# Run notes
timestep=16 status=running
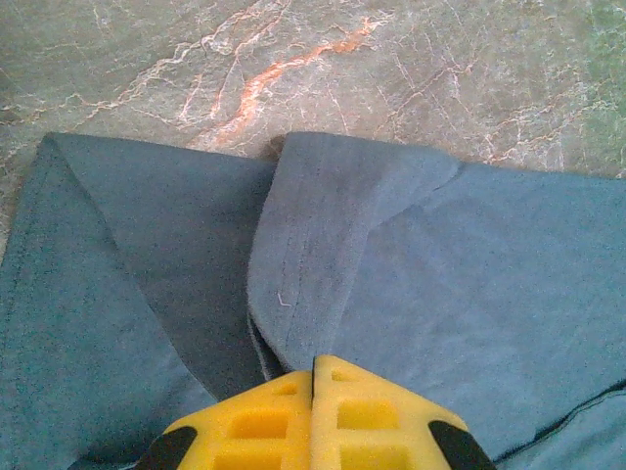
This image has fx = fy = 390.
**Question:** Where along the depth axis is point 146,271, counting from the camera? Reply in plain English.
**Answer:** The distance from the camera to point 146,271 is 7.0 inches.

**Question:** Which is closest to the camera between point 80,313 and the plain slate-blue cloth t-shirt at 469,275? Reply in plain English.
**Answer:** Of point 80,313 and the plain slate-blue cloth t-shirt at 469,275, the one in front from the camera's view is point 80,313.

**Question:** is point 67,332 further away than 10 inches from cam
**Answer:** No.

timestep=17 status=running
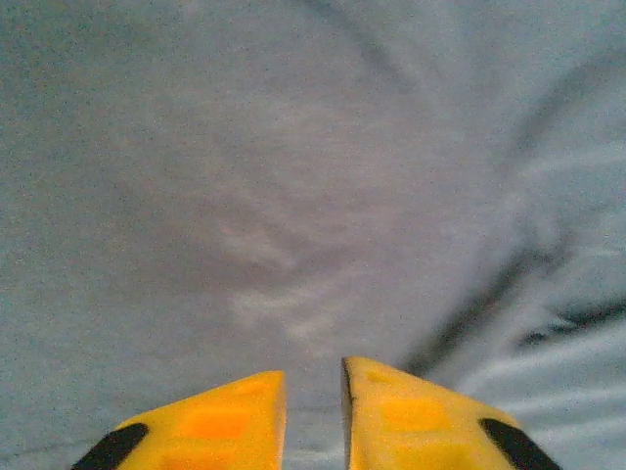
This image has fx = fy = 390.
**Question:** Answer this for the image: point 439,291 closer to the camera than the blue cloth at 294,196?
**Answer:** No.

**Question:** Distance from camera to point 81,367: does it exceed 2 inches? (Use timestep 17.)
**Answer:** Yes.

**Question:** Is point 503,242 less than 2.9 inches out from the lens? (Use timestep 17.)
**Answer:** No.

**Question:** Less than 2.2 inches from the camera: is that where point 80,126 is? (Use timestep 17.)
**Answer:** No.

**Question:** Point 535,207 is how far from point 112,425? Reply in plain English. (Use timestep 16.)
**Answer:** Point 112,425 and point 535,207 sit about 11.4 inches from each other.

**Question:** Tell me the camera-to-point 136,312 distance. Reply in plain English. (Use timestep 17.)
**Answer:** The distance from the camera to point 136,312 is 5.0 inches.

